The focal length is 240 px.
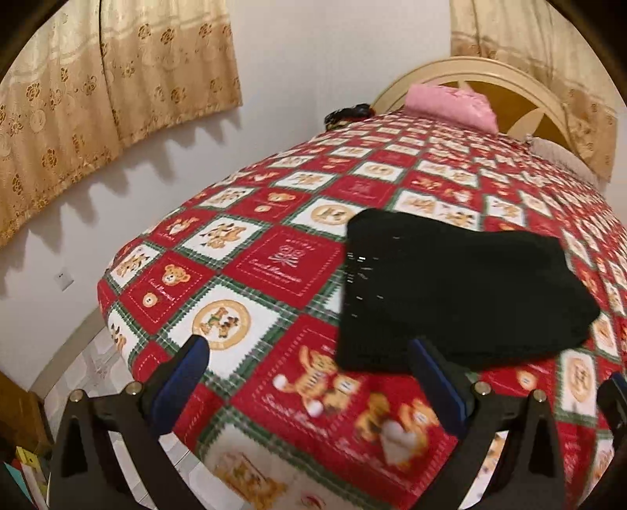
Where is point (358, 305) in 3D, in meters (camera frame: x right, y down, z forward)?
(0.039, 0.028, 0.175)

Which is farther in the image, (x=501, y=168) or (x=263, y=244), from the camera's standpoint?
(x=501, y=168)

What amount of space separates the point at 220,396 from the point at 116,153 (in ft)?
3.369

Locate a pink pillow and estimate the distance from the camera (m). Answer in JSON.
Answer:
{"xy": [451, 104], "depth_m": 0.899}

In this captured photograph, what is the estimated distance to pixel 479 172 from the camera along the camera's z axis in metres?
0.411

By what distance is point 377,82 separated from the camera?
133.5 centimetres

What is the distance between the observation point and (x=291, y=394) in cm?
14.7

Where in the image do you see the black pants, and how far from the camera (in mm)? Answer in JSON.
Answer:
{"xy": [463, 290], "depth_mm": 162}

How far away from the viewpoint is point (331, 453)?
0.115 meters

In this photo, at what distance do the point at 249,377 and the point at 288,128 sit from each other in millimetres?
1765

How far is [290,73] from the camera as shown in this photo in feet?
4.288

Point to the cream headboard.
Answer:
[463,72]

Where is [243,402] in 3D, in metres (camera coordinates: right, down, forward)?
(-0.044, 0.093, 0.143)

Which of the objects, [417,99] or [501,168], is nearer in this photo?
[501,168]

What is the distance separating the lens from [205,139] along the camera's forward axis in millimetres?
1067

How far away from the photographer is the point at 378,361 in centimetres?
14.4

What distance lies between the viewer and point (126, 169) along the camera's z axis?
77.3 centimetres

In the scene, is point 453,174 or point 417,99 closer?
point 453,174

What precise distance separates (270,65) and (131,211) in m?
1.236

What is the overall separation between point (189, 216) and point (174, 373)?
321 mm
